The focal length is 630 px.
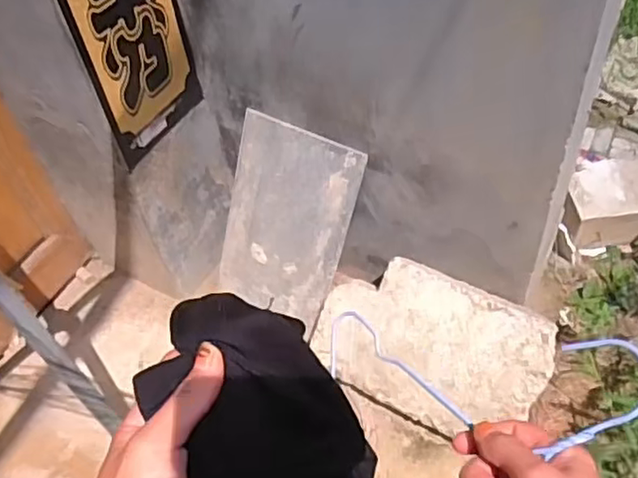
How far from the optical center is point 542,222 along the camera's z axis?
1.134 meters

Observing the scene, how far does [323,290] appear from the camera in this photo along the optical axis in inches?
54.23

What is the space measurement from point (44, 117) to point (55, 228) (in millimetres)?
356

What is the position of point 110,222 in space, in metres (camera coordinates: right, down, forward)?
(-0.455, -0.036, 1.395)

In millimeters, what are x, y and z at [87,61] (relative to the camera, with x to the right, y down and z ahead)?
(-375, -288, 1034)

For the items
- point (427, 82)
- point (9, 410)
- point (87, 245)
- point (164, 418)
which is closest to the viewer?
point (164, 418)

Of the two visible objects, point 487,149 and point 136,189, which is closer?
point 487,149

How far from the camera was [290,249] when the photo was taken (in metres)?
1.384

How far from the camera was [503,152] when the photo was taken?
105.7cm

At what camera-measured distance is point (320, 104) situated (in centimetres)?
119.4

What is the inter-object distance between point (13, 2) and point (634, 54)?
1.896 meters

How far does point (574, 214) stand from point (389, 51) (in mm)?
772

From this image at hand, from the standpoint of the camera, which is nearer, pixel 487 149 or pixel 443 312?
pixel 487 149

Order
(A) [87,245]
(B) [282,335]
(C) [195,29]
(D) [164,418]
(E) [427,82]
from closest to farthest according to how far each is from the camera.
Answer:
(D) [164,418], (B) [282,335], (E) [427,82], (C) [195,29], (A) [87,245]

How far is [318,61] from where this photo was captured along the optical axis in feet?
3.681

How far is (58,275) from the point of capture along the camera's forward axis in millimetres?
1503

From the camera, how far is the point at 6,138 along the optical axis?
126.4 centimetres

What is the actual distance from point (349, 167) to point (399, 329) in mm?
350

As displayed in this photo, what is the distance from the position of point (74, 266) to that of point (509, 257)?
1009mm

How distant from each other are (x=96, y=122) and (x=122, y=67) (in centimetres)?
10.7

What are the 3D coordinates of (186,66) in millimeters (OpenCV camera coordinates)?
(-261, -340, 1248)

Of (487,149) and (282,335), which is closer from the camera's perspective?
(282,335)

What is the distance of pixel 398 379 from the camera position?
132.1cm
